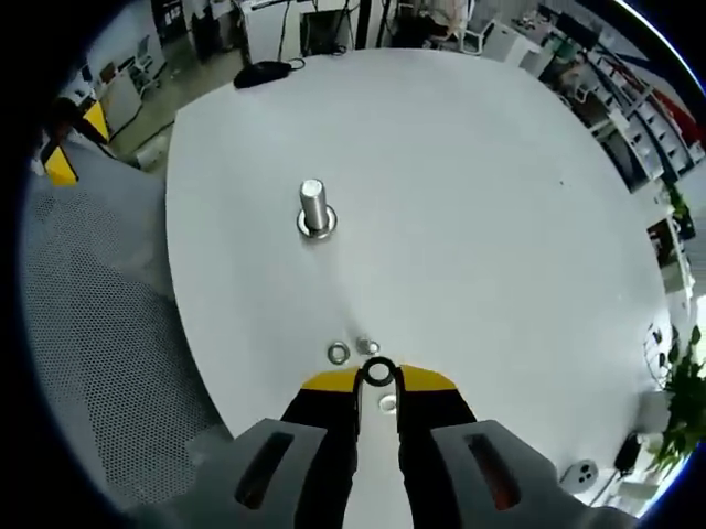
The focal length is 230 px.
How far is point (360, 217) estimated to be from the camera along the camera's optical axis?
0.736 ft

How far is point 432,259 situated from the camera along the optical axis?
0.722ft

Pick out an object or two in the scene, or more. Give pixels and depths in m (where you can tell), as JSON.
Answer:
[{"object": "loose bolt", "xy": [364, 347], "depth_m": 0.189}, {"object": "upright threaded stud", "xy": [314, 209], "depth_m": 0.168}, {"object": "round white table", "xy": [474, 200], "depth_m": 0.251}, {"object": "mesh chair", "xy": [88, 331]}, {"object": "small steel washer", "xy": [378, 371]}, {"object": "black mouse", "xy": [265, 73]}]

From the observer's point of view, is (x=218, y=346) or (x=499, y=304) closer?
(x=218, y=346)

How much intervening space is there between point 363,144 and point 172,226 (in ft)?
0.822

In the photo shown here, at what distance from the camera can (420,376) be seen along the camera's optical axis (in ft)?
0.301

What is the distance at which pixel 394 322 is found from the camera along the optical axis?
0.651 ft

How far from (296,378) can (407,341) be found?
101mm

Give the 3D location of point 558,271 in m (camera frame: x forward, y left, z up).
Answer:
(0.241, -0.252, -0.008)

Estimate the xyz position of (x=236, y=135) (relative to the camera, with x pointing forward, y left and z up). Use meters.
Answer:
(0.245, 0.184, 0.179)

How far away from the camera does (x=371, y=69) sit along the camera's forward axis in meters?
0.325

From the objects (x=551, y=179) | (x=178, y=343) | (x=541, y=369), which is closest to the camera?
(x=178, y=343)

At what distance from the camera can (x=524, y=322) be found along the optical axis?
21.3 cm

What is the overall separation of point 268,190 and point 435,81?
1.252ft

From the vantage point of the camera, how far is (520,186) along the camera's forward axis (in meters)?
0.273

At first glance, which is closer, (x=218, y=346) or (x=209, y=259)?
(x=218, y=346)

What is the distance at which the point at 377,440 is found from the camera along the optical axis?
164 mm

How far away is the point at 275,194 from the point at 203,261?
4.05 inches
